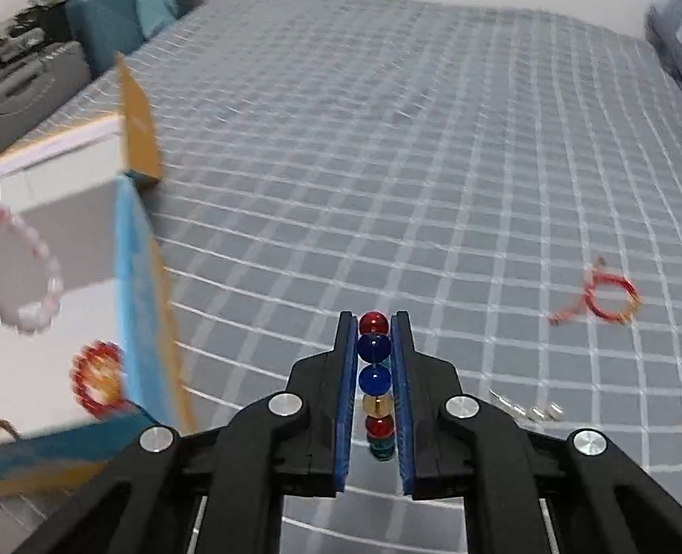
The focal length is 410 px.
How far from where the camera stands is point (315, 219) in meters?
0.471

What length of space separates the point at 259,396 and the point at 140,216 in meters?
0.196

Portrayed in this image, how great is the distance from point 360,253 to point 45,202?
0.328 m

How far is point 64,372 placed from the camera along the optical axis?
0.339 meters

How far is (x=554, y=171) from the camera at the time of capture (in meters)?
0.520

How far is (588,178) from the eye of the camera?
0.505 m

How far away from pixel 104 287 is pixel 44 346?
100 millimetres

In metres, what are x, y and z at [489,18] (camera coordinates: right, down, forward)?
(0.380, -0.668, 0.874)

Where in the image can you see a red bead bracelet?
[99, 378]

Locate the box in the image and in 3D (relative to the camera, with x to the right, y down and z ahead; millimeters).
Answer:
(90, 257), at (-268, -13, 384)

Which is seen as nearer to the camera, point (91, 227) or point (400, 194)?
point (91, 227)

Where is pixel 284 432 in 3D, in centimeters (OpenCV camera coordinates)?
(-1.1, 2.9, 7.4)

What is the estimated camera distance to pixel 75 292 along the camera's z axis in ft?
1.320

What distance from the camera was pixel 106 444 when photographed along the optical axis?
225mm

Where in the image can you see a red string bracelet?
(609,298)

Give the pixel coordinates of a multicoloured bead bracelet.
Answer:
(375, 385)

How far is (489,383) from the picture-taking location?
0.315 m

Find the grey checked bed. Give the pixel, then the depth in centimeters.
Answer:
(434,190), 49.8 centimeters

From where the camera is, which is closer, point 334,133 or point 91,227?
point 91,227

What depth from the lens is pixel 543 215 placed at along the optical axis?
17.87 inches

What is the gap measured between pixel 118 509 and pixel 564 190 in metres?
0.571

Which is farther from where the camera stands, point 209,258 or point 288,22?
point 288,22
